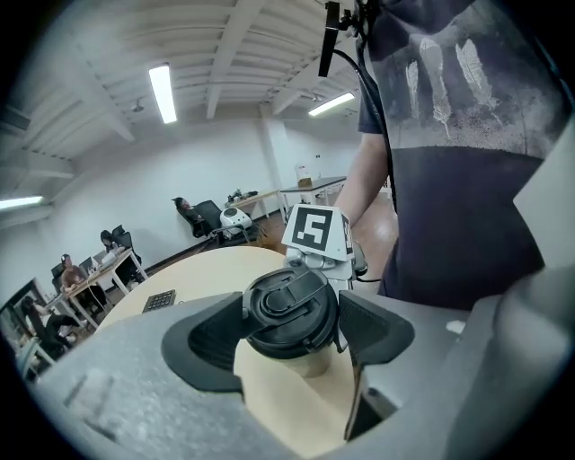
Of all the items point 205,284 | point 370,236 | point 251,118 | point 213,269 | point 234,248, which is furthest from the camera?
point 251,118

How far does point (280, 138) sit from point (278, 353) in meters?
3.905

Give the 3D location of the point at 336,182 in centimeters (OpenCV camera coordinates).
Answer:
(77.4, -74.0, 211.2)

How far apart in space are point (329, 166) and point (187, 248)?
16.468 ft

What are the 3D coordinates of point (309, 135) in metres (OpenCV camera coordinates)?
(0.637, -2.938, 3.803)

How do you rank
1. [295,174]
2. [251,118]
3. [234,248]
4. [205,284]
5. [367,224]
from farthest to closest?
[295,174], [251,118], [367,224], [234,248], [205,284]

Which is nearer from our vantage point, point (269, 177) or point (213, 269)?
point (213, 269)

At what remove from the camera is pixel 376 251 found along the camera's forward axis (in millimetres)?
1576

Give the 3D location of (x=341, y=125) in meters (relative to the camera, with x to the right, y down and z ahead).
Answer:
(2.124, -4.158, 4.544)

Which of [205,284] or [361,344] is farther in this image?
[205,284]

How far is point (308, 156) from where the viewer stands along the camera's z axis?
3974mm

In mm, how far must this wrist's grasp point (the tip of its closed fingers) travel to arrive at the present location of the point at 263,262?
409

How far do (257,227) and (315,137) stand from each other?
12.862ft

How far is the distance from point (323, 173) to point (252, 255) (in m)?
4.646

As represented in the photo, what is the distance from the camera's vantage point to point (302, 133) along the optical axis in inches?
143.32

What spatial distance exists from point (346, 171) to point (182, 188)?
5661 mm

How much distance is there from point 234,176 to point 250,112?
1.686 meters

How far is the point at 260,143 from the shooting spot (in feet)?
10.101

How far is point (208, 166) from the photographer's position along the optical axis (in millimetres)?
2517

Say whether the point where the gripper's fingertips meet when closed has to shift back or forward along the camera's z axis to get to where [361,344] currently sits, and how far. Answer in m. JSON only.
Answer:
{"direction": "back", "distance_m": 0.048}

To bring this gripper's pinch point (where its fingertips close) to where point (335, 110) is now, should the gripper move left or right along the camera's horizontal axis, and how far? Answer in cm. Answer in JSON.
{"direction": "right", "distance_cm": 158.0}

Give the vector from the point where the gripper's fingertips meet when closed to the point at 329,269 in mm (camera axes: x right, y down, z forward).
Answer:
(45, 3, 64)

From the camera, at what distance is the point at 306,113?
352.9 centimetres

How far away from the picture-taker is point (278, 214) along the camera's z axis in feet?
11.906

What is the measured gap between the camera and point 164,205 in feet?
7.061

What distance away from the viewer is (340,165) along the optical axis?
4942 mm

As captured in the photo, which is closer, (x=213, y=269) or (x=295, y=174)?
(x=213, y=269)
